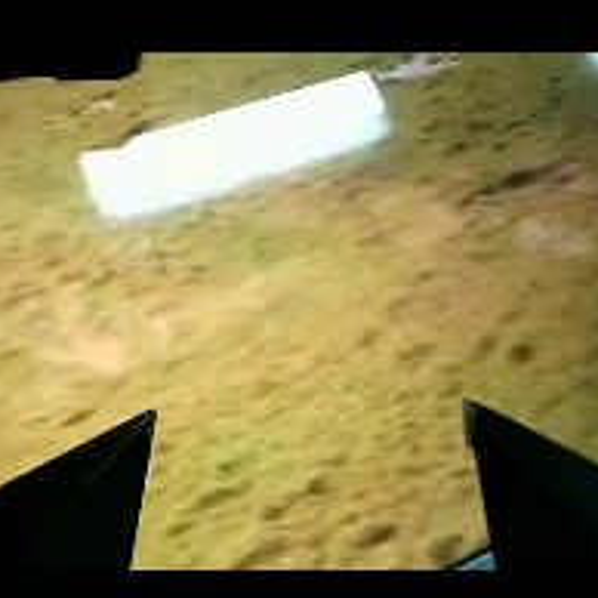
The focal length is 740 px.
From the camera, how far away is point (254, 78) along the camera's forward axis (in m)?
0.462

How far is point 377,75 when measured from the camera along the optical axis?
0.468m

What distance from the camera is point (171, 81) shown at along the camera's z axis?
451 millimetres

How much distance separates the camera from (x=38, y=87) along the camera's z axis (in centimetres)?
43.4

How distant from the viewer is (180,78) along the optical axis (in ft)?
1.486

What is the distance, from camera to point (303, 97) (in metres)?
0.455
